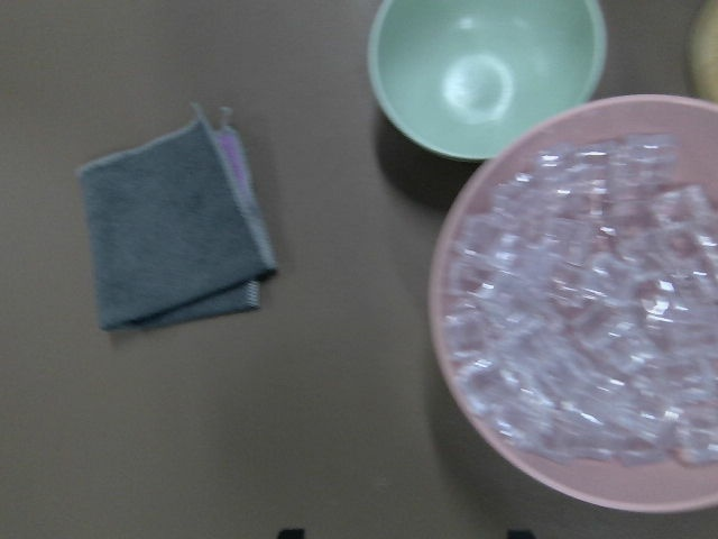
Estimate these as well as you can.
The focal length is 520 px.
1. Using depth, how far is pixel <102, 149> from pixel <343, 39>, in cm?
19.7
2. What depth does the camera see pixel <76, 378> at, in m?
0.375
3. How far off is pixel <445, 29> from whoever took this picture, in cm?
35.9
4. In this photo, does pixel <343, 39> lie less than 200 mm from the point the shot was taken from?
No.
